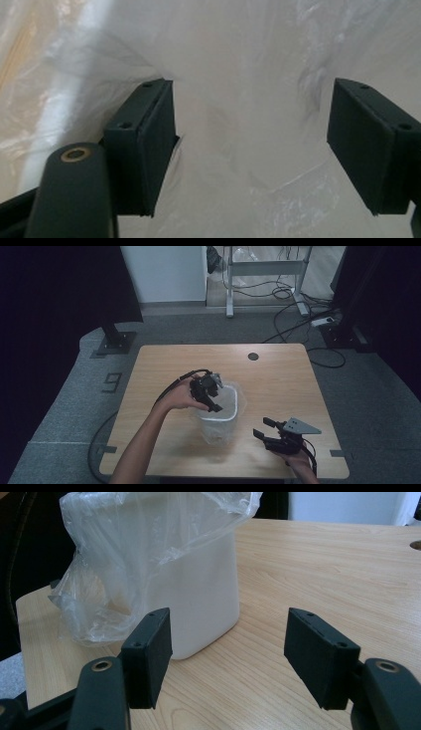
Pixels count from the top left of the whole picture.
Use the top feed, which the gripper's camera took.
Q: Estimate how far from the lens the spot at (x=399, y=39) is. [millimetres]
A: 149 mm.
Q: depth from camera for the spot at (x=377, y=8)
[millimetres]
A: 146 mm.
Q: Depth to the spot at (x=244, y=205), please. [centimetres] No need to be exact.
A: 16 cm.
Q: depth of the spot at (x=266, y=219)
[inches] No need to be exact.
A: 6 in.
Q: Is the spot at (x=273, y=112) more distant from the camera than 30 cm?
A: No.
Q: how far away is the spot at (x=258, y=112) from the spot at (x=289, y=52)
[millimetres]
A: 34 mm.
